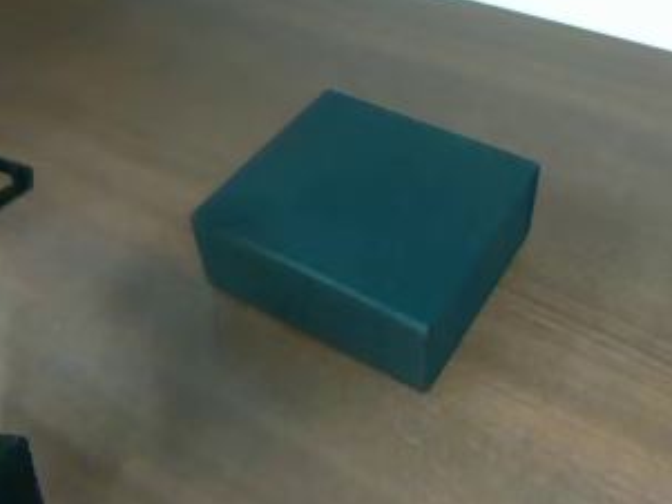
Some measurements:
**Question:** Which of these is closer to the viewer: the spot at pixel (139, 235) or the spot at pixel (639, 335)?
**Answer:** The spot at pixel (639, 335)

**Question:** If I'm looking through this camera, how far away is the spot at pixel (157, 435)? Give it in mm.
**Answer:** About 526 mm

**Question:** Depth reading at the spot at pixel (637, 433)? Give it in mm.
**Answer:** About 490 mm

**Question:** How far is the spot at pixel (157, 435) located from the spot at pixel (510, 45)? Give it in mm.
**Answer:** About 566 mm

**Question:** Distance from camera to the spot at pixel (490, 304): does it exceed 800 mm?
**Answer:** No

